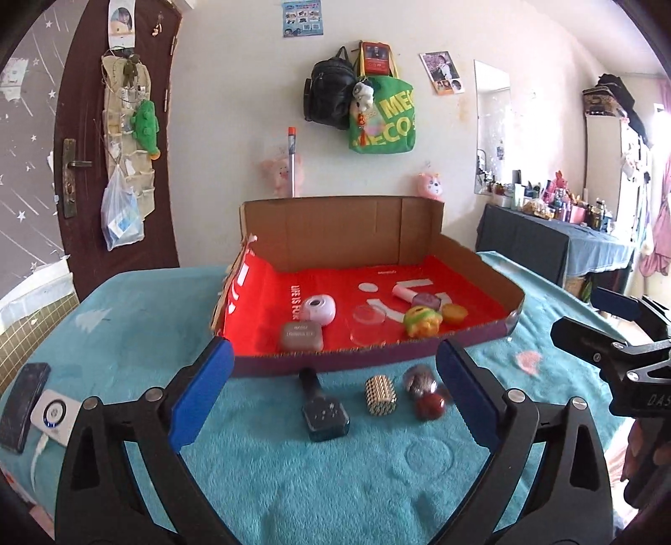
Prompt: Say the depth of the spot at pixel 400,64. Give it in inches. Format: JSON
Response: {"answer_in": 40.5}

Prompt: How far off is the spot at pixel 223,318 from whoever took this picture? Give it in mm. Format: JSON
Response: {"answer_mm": 234}

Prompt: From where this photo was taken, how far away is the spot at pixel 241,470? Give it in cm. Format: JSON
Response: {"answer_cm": 14.1}

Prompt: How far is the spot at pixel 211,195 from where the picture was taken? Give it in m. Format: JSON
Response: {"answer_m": 1.228}

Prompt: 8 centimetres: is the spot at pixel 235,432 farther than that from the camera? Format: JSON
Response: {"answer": true}

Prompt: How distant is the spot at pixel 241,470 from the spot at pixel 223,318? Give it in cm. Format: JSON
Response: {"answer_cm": 14.4}

